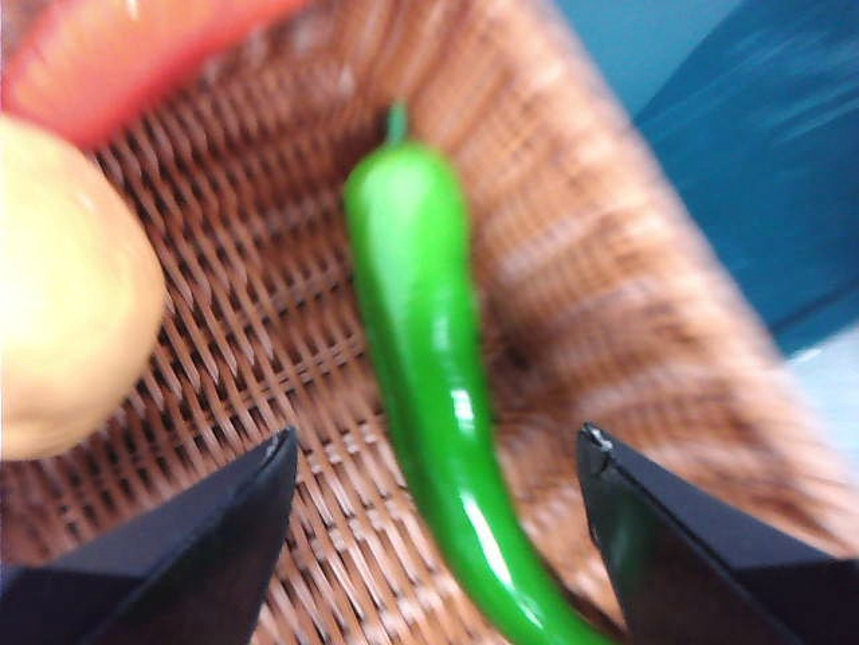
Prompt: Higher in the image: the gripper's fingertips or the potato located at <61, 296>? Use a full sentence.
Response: The potato located at <61, 296> is higher in the image.

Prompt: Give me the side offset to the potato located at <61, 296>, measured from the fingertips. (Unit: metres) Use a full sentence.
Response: The arm's lateral step to align the jaws with the potato located at <61, 296> is 0.073 m to the left.

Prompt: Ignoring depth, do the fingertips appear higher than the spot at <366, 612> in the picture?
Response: Yes.

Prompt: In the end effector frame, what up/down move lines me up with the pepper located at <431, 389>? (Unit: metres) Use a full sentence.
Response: In the gripper frame, the vertical correction needed to align with the pepper located at <431, 389> is 0.007 m up.

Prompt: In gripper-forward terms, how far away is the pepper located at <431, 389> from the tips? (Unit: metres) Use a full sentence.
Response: The axial distance from the jaws to the pepper located at <431, 389> is 0.014 m.

